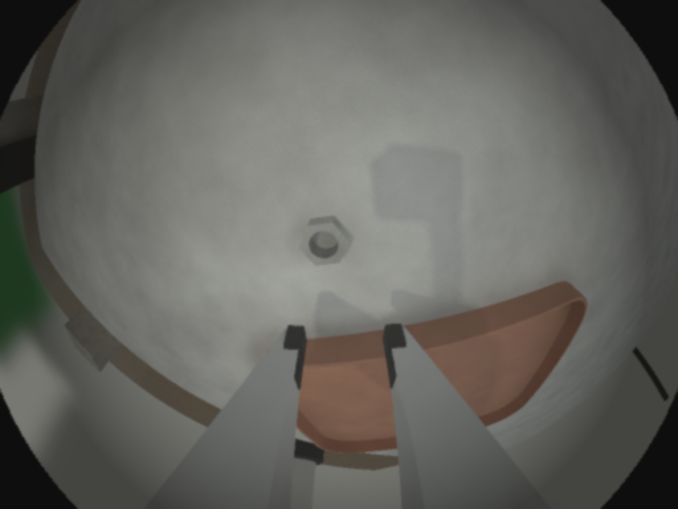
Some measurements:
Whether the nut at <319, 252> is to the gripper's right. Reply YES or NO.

NO

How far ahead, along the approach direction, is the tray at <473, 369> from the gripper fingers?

approx. 2.7 cm

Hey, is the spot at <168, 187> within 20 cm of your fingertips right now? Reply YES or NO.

YES

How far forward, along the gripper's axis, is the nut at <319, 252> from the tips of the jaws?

approx. 3.1 cm

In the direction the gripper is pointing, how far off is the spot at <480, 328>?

approx. 1.6 cm

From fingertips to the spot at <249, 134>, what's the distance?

approx. 9.4 cm

